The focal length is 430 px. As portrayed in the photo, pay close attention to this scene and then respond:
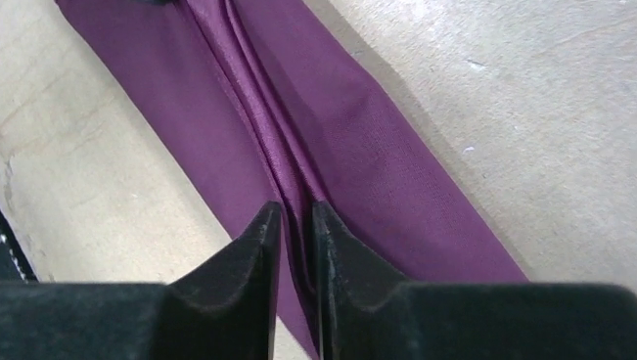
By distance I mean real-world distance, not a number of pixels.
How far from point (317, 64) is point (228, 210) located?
8.2 cm

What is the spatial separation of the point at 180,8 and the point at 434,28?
115 mm

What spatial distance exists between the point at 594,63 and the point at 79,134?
0.259 m

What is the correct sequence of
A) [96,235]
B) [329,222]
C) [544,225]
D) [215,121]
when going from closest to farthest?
[329,222] < [544,225] < [215,121] < [96,235]

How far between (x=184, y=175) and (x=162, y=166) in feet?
0.052

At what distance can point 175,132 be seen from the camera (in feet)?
0.677

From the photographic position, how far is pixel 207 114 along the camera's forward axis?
19.4 cm

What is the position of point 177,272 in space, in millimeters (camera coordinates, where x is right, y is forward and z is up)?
(-77, 229, -50)

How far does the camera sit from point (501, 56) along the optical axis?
0.453 feet

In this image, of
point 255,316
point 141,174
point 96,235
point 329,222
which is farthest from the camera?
point 96,235

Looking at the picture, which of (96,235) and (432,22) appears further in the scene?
(96,235)

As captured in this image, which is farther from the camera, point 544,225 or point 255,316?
point 544,225

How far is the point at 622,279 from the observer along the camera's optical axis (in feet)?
0.440

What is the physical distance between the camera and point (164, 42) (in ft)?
0.651

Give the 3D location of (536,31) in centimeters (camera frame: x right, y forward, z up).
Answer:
(6.8, 13.2, 4.6)

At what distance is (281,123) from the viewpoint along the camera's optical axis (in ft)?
0.553

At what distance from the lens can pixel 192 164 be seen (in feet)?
0.673

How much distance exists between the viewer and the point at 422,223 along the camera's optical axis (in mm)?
155

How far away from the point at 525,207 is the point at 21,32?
1.011 ft

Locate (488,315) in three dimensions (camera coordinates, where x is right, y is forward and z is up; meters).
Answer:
(0.013, 0.033, -0.010)

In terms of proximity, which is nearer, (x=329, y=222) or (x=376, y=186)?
(x=329, y=222)

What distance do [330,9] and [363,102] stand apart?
0.040m

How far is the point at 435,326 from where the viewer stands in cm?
3.2
